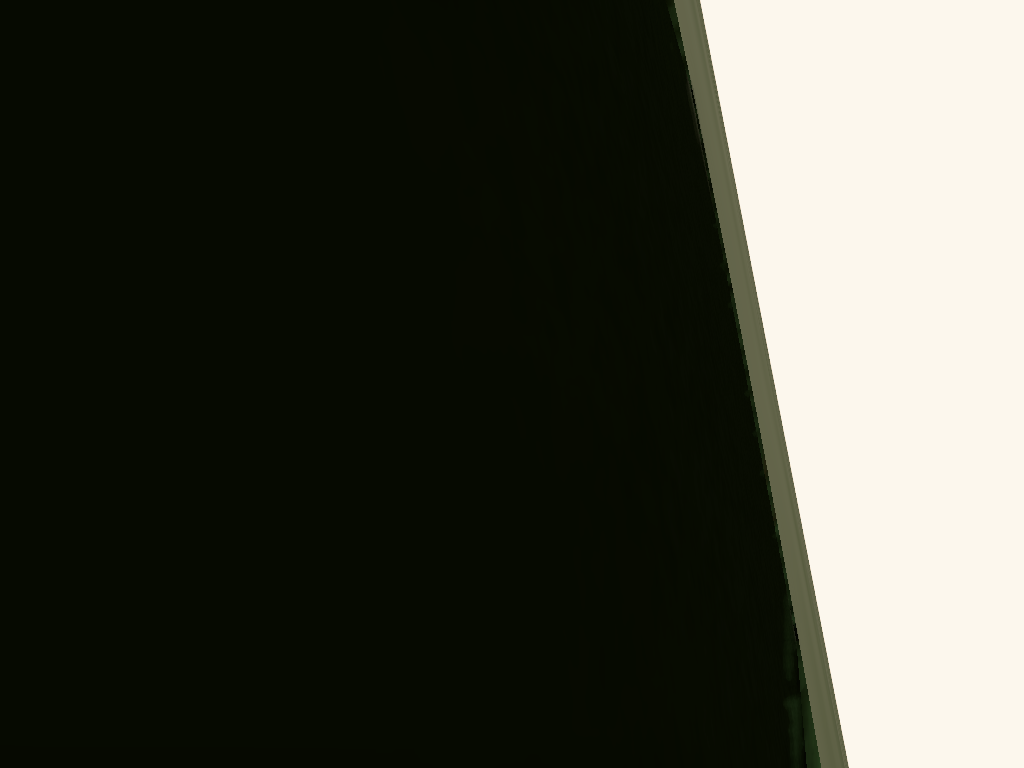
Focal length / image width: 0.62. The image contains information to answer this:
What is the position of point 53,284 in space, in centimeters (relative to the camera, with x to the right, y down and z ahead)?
(-11.5, -2.5, 16.2)

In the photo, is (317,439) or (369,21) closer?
(317,439)

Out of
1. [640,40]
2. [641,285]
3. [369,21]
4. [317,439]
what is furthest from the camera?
[640,40]

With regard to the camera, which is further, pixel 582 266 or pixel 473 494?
pixel 582 266

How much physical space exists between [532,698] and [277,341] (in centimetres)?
26.2

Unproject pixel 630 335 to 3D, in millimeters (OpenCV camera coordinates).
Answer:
(155, -63, 844)

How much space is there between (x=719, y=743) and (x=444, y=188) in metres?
0.879

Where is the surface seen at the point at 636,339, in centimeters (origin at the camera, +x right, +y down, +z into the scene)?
(16.9, -6.0, 87.8)

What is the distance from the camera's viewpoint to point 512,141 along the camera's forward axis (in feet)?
1.735

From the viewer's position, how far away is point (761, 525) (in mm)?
2795

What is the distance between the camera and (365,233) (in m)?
0.299

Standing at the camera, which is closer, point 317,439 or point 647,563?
point 317,439

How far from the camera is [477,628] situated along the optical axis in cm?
33.0

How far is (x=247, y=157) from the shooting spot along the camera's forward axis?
23.5 centimetres

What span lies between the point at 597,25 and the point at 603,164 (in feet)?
1.097

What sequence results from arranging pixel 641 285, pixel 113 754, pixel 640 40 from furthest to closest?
1. pixel 640 40
2. pixel 641 285
3. pixel 113 754

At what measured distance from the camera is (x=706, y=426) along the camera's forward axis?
1487mm

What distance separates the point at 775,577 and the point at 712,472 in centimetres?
198.9

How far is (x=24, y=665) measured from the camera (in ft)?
0.464

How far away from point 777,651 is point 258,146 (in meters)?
2.547

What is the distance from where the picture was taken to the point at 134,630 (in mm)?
165

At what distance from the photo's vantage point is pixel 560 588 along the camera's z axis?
448 mm

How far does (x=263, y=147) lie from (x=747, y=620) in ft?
5.281
